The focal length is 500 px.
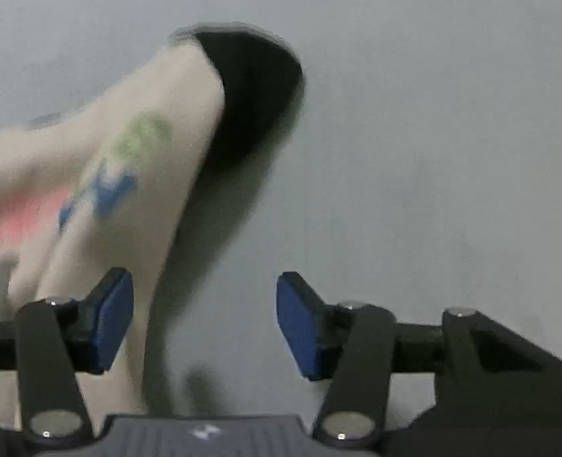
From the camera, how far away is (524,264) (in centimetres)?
19.9

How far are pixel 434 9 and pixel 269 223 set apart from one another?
0.690 ft

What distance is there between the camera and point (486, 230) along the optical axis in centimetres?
21.3

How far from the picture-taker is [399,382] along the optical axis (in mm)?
173

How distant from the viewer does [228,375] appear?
190 mm

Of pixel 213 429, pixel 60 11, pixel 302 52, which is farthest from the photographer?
pixel 60 11

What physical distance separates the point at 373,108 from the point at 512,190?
9.1 centimetres

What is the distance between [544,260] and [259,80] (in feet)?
0.54

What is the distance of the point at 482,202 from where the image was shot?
22.1cm

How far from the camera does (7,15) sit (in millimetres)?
441

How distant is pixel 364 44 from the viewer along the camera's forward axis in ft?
1.00

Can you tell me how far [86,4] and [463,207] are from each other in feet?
1.27

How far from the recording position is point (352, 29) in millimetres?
319

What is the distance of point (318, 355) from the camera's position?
4.14 inches

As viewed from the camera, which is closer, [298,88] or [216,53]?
[216,53]

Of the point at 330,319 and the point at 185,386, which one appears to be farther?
the point at 185,386

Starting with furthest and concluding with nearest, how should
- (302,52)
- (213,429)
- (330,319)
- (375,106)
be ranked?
(302,52), (375,106), (330,319), (213,429)

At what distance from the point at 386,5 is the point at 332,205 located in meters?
0.19

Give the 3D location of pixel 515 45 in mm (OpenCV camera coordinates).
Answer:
(158, -112, 286)

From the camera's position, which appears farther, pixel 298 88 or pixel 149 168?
pixel 298 88

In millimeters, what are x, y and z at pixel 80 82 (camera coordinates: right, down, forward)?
(-144, -104, 329)

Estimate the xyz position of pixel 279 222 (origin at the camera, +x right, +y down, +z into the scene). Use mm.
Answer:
(-1, -3, 231)

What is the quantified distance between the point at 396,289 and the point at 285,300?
83 millimetres
